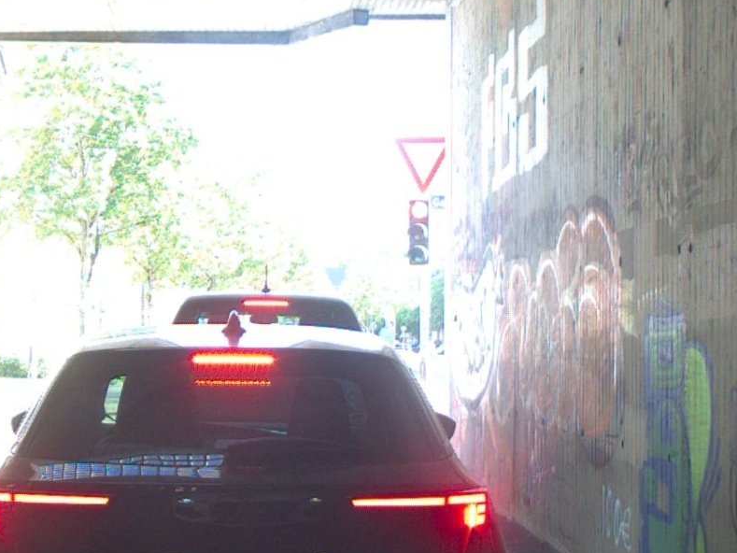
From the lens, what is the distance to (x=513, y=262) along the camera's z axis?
1235cm

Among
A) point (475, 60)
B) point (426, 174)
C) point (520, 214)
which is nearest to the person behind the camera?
point (520, 214)

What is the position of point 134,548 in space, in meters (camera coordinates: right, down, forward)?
(-0.67, 0.74, 4.24)

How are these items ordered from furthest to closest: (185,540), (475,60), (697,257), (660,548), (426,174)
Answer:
(426,174) → (475,60) → (660,548) → (697,257) → (185,540)

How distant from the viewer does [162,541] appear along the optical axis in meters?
4.20

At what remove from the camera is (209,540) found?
4.20 m

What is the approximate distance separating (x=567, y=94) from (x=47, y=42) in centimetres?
883

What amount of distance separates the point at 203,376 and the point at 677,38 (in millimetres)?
4027

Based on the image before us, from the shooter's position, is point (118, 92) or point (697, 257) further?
point (118, 92)

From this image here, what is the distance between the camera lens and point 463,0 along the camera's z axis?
592 inches

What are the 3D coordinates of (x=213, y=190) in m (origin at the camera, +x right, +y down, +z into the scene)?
(-8.02, -4.26, 77.99)

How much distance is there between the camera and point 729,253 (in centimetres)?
692

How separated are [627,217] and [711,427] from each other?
1.89m

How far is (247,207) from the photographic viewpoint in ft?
252

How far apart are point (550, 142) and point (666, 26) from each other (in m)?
2.95

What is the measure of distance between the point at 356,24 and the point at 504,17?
4.10 m

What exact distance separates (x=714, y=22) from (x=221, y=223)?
6221 centimetres

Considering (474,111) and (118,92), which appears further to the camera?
(118,92)

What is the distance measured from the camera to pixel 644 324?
844cm

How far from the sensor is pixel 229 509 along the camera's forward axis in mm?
4242

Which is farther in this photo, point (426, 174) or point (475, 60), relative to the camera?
point (426, 174)

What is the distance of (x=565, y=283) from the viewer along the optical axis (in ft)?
34.4

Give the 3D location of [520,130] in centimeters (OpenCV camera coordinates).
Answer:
(121, -110, 1212)
